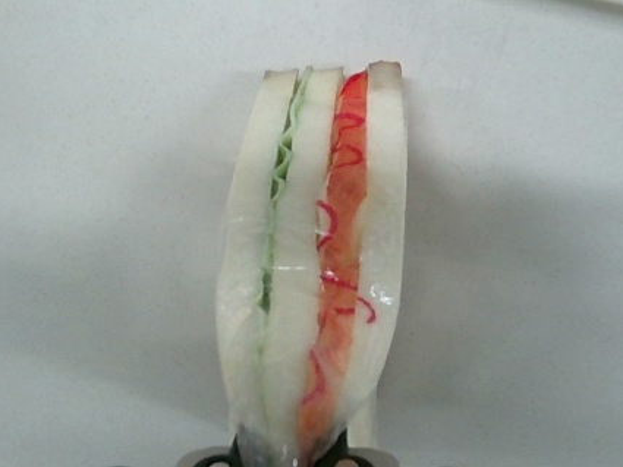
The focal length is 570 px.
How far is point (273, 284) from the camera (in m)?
0.15
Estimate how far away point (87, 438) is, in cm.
25.0
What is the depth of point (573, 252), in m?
0.22
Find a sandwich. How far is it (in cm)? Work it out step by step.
Position in the image: (312, 270)
Opposite edges: (218, 288), (399, 301)
Size in the image = √((399 − 218)² + (301 − 288)²) = 181 px
True size ≈ 4.8 cm
Distance from the camera = focal length × true size ÷ size in the image = 570 × 4.8 ÷ 181 = 15.1 cm
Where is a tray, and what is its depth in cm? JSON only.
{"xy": [47, 207], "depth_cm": 22.0}
